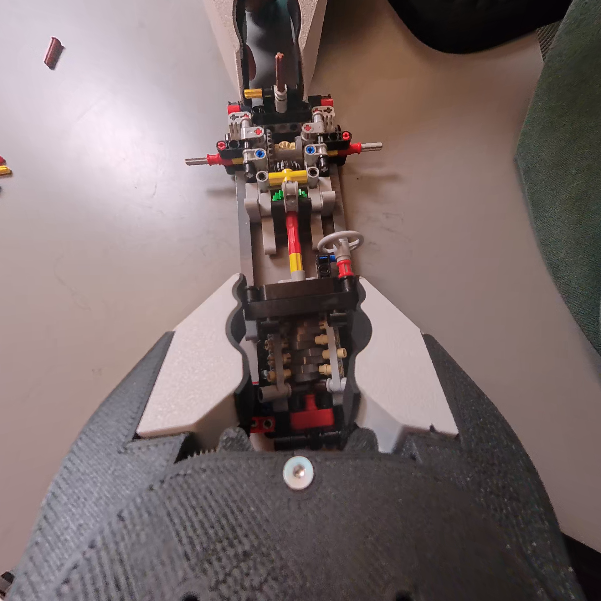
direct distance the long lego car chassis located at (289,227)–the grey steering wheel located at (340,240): 34 millimeters.
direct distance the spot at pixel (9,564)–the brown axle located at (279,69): 317 millimeters.
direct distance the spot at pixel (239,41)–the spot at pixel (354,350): 192 millimeters.
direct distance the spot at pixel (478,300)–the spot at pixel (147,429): 197 millimeters.
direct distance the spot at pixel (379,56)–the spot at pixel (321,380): 264 millimeters.
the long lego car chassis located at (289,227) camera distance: 155 millimeters.
